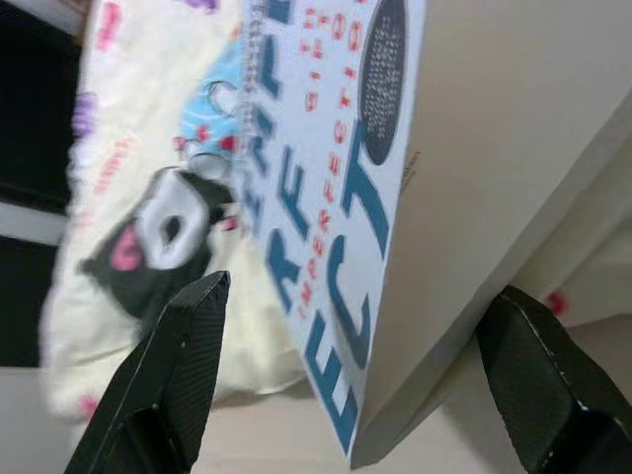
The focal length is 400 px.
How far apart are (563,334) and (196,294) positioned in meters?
0.076

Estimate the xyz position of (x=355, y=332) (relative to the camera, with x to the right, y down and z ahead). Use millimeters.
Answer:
(9, 23, 95)

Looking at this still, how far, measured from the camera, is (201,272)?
0.261m

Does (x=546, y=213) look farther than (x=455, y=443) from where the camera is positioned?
No

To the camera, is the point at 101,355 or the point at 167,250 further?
the point at 101,355

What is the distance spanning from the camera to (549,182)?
0.076m

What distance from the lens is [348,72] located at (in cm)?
9.9

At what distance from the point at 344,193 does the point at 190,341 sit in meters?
0.049

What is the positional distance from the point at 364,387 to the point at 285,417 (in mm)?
131

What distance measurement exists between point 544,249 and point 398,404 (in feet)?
0.163

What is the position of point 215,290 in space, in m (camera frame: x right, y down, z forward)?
(-0.024, 0.013, 0.097)

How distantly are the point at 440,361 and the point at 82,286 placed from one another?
0.364 metres

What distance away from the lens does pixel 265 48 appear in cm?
17.0

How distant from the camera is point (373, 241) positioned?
83mm

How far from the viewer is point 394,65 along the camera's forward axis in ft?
0.253

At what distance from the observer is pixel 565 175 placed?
0.244ft

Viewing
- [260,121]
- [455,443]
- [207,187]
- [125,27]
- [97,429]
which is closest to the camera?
[97,429]

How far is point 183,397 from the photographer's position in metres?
0.074

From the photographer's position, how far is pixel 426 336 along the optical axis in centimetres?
8.9

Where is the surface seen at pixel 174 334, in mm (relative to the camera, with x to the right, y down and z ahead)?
(-27, 19, 77)

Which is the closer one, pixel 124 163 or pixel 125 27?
pixel 124 163

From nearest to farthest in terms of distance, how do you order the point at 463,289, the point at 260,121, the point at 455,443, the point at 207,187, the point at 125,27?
1. the point at 463,289
2. the point at 455,443
3. the point at 260,121
4. the point at 207,187
5. the point at 125,27

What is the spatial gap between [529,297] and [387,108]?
0.048 m
